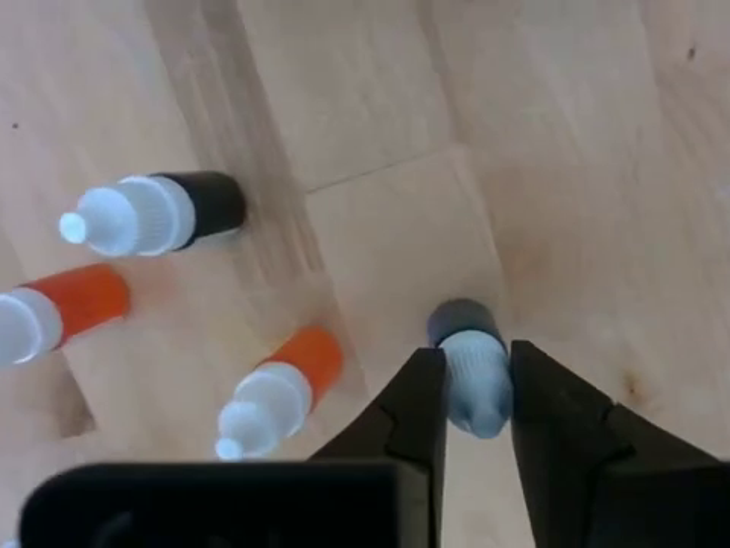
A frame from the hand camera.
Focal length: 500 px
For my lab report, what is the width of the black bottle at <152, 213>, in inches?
0.7 in
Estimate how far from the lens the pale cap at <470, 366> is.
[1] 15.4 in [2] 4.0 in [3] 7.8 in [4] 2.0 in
[2]
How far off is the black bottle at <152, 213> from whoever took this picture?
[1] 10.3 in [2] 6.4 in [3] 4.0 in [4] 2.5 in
[3]
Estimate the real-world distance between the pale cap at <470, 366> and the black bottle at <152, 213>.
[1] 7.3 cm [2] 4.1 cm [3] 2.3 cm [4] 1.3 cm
[1]
